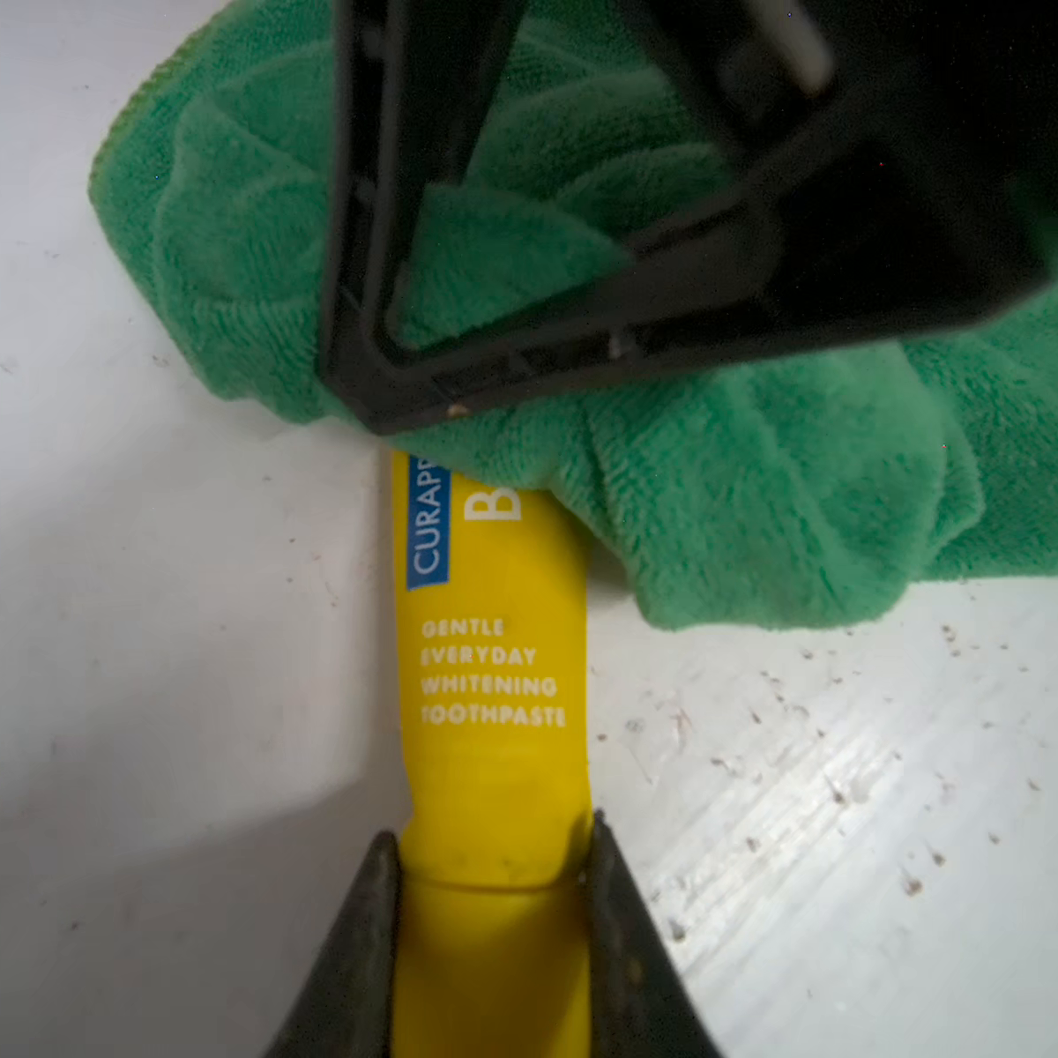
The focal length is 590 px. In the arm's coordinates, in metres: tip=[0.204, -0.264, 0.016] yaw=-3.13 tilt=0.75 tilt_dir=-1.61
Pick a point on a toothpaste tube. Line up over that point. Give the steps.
Toothpaste tube: pixel (495, 659)
Where the gripper would land: (477, 855)
Gap right in the image ≈ 0.002 m
Gap up in the image ≈ 0.028 m
Image right, in the arm's axes = (cos(yaw), sin(yaw)) = (cos(-3.13), sin(-3.13)) = (-1.000, -0.012)
Image up, in the arm's axes = (-sin(yaw), cos(yaw)) = (0.012, -1.000)
Move = gap right × image right + gap up × image up = 0.002 × (-1.000, -0.012) + 0.028 × (0.012, -1.000) = (-0.002, -0.028) m
Target = tip + move = (0.204, -0.264) + (-0.002, -0.028) = (0.202, -0.292) m
Distance to move = √((-0.002)² + (-0.028)²) = 0.028 m
Already lined up (within 0.02 m)? 0.028 ≥ 0.02, so no
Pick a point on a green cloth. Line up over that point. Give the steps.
Green cloth: pixel (779, 487)
Where the gripper would land: (477, 855)
Gap right in the image ≈ 0.038 m
Gap up in the image ≈ 0.047 m
Image right, in the arm's axes = (cos(yaw), sin(yaw)) = (cos(-3.13), sin(-3.13)) = (-1.000, -0.012)
Image up, in the arm's axes = (-sin(yaw), cos(yaw)) = (0.012, -1.000)
Move = gap right × image right + gap up × image up = 0.038 × (-1.000, -0.012) + 0.047 × (0.012, -1.000) = (-0.037, -0.047) m
Target = tip + move = (0.204, -0.264) + (-0.037, -0.047) = (0.167, -0.311) m
Distance to move = √((-0.037)² + (-0.047)²) = 0.060 m
Already lined up (within 0.02 m)? 0.060 ≥ 0.02, so no
